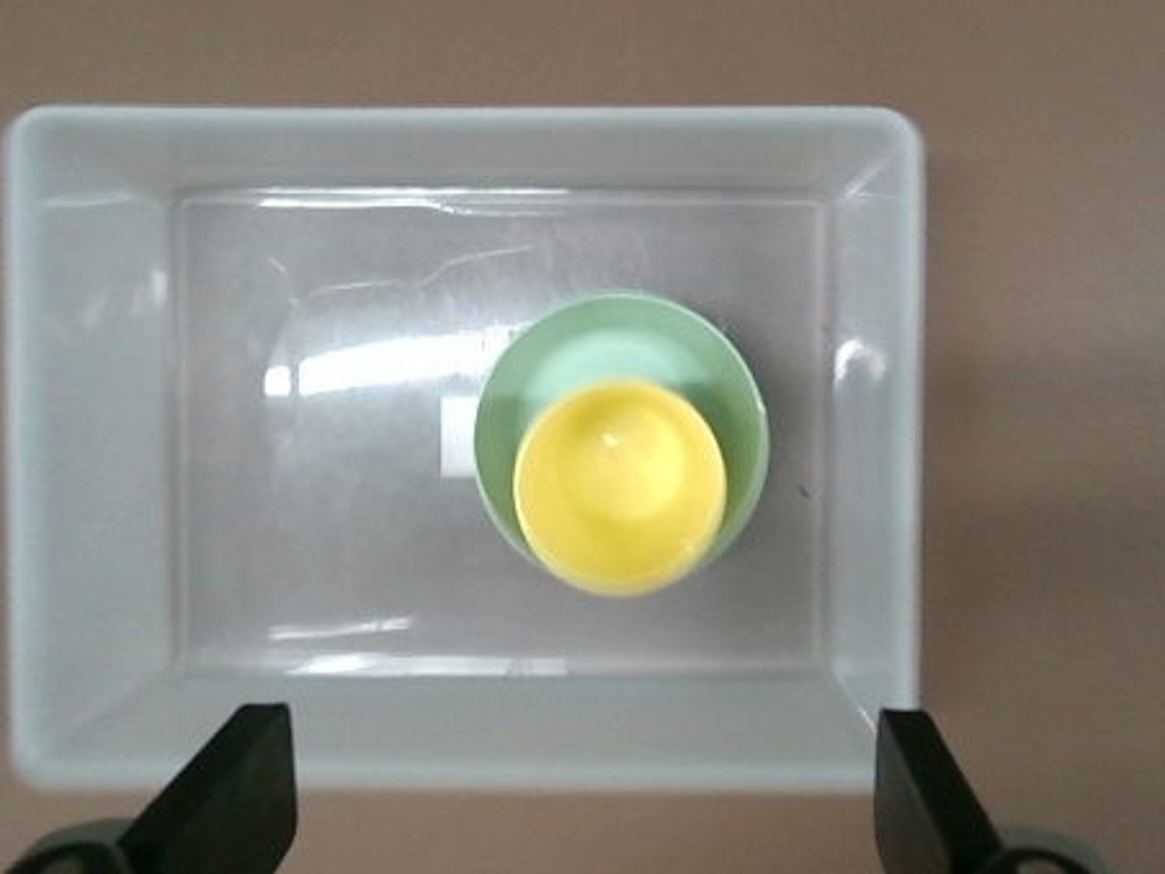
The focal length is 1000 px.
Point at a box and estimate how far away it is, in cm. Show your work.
Position in the image: (462, 132)
Edges: (6, 449), (921, 449)
Span in pixels = 921 − 6 = 915 px
True span ≈ 32.3 cm
Distance = focal length × true span / span in pixels = 1000 × 32.3 / 915 = 35.3 cm
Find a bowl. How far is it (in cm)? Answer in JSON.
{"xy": [568, 346], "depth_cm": 41.7}
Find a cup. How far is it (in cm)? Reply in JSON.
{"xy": [617, 488], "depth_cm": 36.7}
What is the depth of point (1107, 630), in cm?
45.3
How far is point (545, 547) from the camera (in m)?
0.355
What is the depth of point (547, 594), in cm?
45.2
